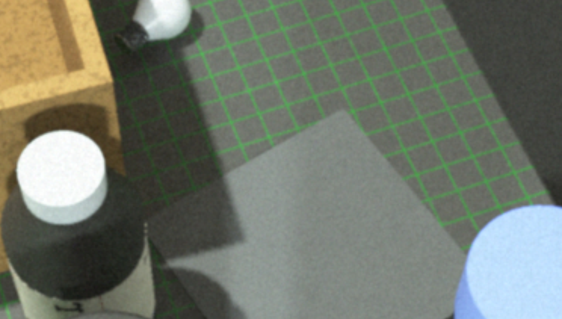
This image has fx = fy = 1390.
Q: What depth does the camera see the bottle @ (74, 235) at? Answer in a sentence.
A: I'd estimate 19.1 in.
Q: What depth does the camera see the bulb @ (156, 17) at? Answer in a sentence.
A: I'd estimate 25.2 in.
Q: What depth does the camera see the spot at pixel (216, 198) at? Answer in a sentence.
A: I'd estimate 24.1 in.
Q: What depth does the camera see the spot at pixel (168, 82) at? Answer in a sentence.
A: I'd estimate 25.4 in.
